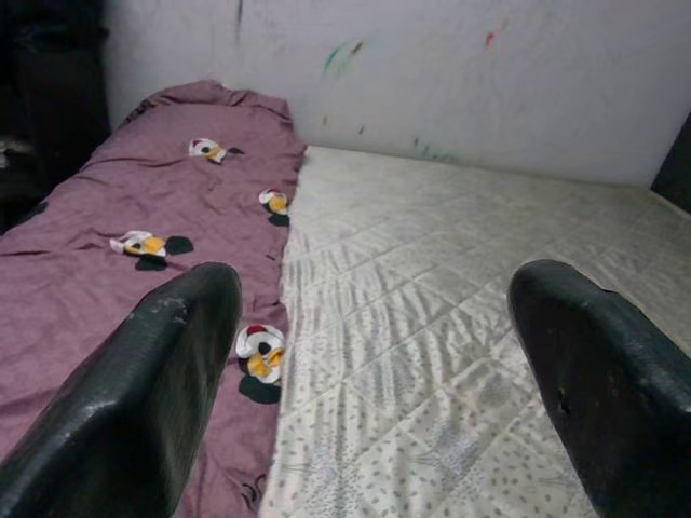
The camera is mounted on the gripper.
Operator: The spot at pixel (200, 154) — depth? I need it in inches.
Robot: 43.6 inches
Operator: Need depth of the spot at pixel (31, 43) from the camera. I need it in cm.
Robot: 93.8 centimeters
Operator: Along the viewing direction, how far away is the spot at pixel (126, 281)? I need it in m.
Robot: 0.687 meters
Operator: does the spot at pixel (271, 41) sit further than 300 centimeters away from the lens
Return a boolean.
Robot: False
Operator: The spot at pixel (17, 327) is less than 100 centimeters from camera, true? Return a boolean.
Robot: True
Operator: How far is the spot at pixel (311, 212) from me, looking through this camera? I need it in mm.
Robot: 1010 millimeters
